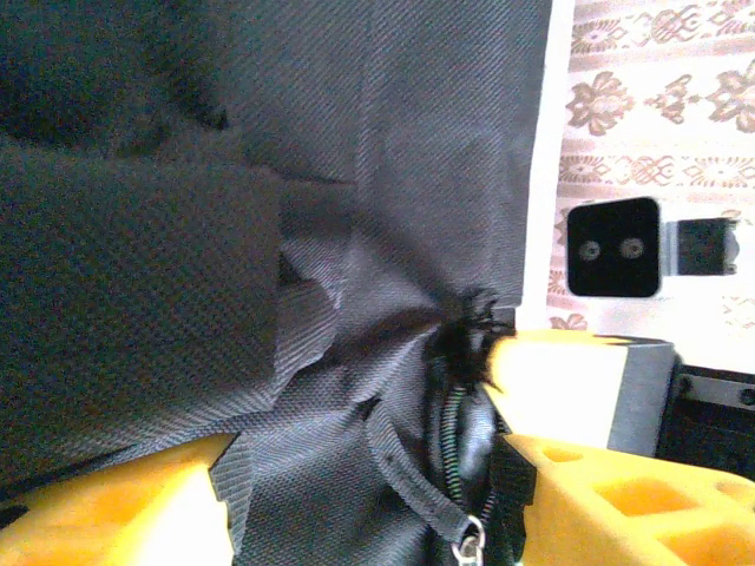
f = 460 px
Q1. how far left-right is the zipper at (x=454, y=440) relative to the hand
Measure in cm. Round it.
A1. right by 2 cm

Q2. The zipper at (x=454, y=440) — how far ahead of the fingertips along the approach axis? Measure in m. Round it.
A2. around 0.03 m

